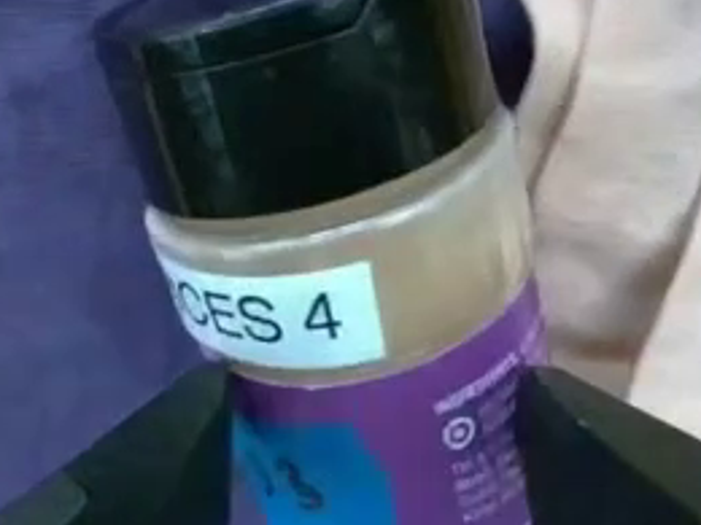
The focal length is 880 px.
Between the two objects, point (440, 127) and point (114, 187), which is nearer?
point (440, 127)

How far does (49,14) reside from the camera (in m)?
0.108

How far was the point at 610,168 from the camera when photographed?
0.419 ft

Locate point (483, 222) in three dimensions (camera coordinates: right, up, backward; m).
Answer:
(0.014, 0.004, -0.097)

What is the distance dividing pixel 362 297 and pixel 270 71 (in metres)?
0.026

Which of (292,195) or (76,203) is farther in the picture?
(76,203)

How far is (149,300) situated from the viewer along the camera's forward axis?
0.421 ft

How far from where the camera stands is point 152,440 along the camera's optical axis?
8.0 cm

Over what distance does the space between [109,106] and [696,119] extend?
81 millimetres

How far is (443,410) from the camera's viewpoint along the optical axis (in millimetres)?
101

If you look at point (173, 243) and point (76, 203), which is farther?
point (76, 203)

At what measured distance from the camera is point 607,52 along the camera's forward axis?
118mm

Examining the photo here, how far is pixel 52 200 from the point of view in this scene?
0.389 feet

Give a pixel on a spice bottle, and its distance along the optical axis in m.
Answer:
(365, 324), 0.095 m

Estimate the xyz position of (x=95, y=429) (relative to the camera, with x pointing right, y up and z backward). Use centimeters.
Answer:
(-4.1, -2.7, -13.6)

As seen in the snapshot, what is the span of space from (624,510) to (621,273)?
0.205 feet

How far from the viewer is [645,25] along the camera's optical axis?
0.117 m

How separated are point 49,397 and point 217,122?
0.216ft
